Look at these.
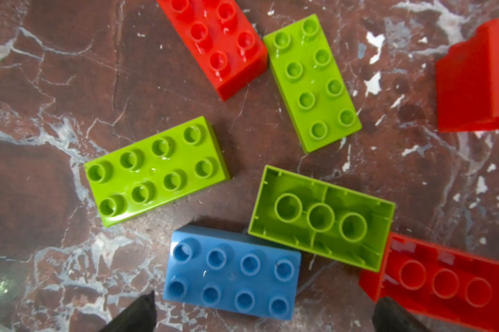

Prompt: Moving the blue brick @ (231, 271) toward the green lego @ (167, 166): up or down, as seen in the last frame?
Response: Up.

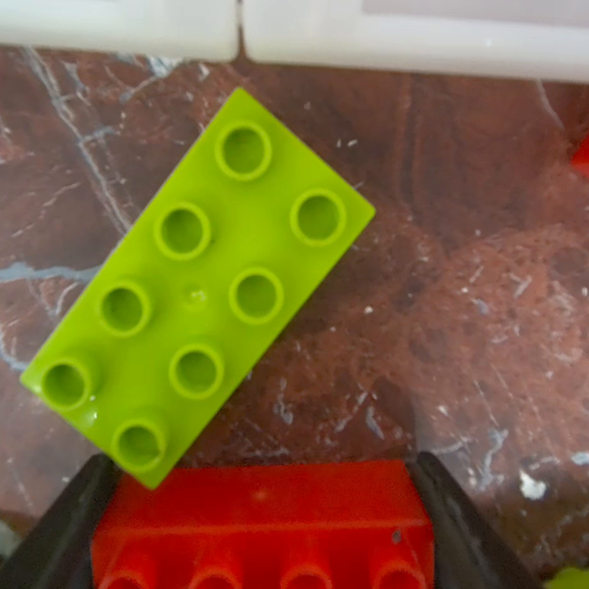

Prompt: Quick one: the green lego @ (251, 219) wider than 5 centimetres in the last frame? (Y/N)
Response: N.

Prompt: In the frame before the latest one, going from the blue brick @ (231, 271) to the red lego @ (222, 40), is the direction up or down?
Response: Up.

